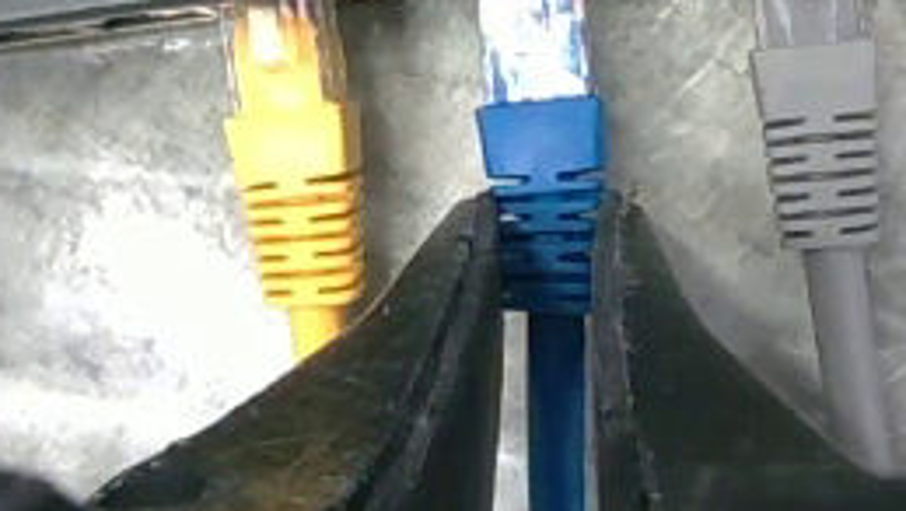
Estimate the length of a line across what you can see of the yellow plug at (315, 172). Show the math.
Actual span ≈ 1.3 cm
Endpoints: (237, 178), (360, 170)
Span in the image = √((360 - 237)² + (178 - 170)²) = 123 px
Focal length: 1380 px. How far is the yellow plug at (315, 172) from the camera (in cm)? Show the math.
Depth = focal length × actual span / span in the image = 1380 × 1.3 / 123 = 14.6 cm
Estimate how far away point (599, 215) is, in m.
0.141
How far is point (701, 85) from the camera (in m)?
0.163
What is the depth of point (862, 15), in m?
0.145
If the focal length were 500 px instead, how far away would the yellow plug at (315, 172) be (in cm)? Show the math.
Depth = focal length × actual span / span in the image = 500 × 1.3 / 123 = 5.3 cm
